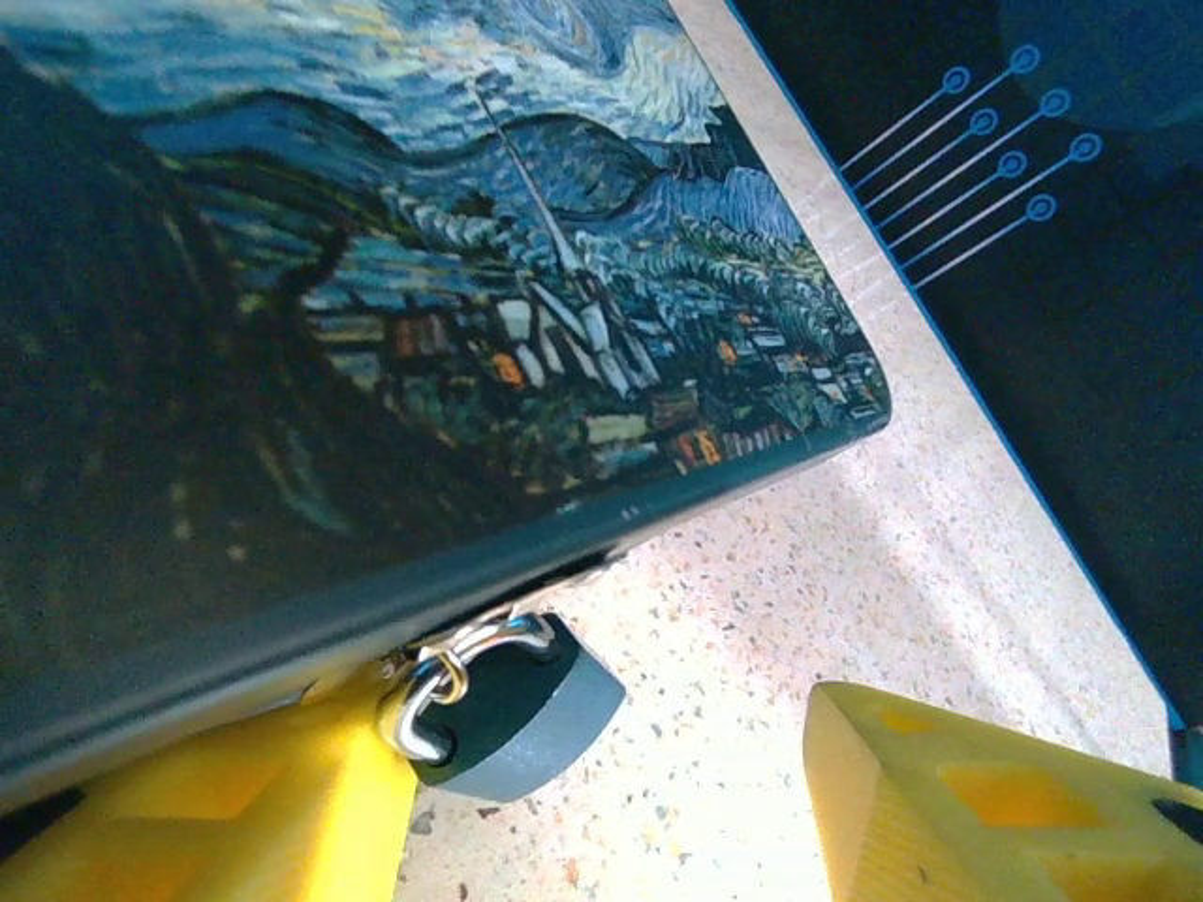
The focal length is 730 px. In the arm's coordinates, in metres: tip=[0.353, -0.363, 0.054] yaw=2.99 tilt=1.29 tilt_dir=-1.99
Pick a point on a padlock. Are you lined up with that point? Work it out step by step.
Padlock: pixel (523, 726)
Going straight down, the gripper lands at: (441, 786)
Error right in the picture: about -0.014 m (measured in the arm's xy plane; from this camera angle, the point appears right of the landing spot)
Error up in the picture: about -0.004 m
Picture right, in the arm's axes = (cos(yaw), sin(yaw)) = (cos(2.99), sin(2.99)) = (-0.989, 0.151)
Picture up, in the arm's axes = (-sin(yaw), cos(yaw)) = (-0.151, -0.989)
Move = error right * picture right + error up * picture up = -0.014 * (-0.989, 0.151) + (-0.004) * (-0.151, -0.989) = (0.014, 0.002) m
New position = tip + move = (0.353, -0.363) + (0.014, 0.002) = (0.367, -0.361) m
Distance to move = sqrt(0.014^2 + 0.002^2) = 0.014 m
Lined up (within 0.02 m)? 0.014 < 0.02, so yes
